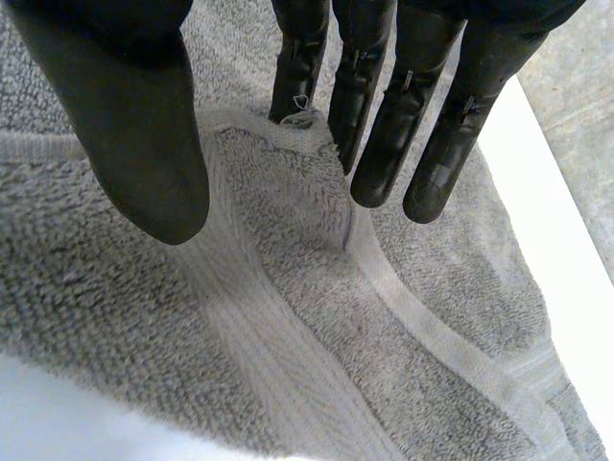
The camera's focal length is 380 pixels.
the surface at (x=591, y=195) distance from viewpoint:
530 millimetres
estimated depth of the surface at (x=584, y=278):
440 millimetres
the surface at (x=590, y=176) range from camera:
532 millimetres
the surface at (x=567, y=28) / the surface at (x=587, y=162) distance:
207 millimetres
